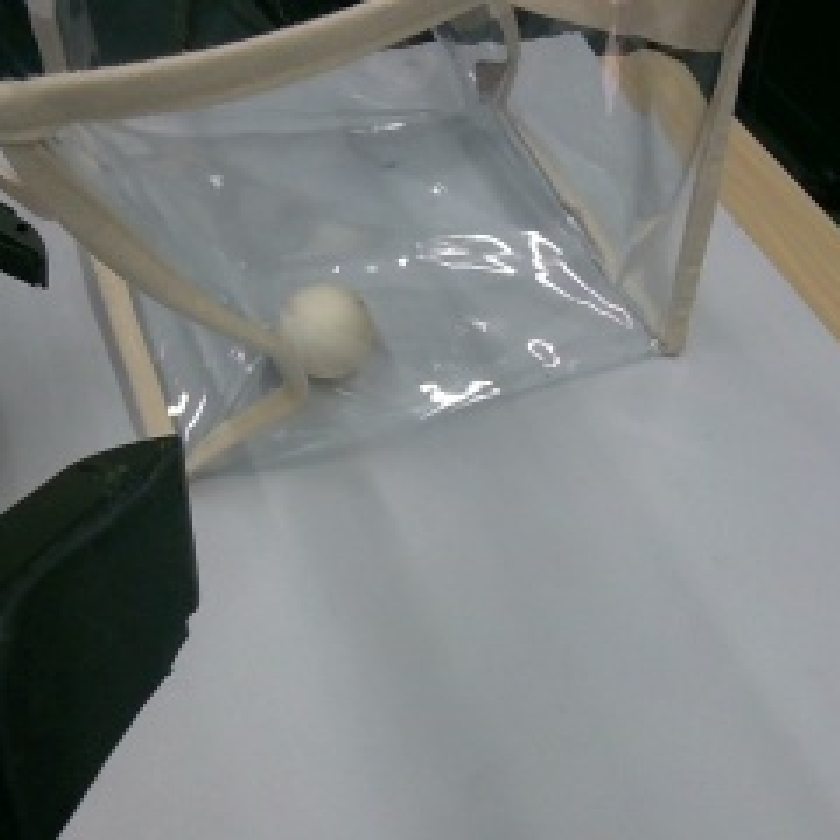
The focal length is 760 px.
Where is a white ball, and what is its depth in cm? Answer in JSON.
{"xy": [327, 327], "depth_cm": 30.9}
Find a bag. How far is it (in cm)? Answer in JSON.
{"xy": [379, 190], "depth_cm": 41.0}
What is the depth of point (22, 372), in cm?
30.9
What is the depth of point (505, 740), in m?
0.262
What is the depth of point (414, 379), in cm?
34.2
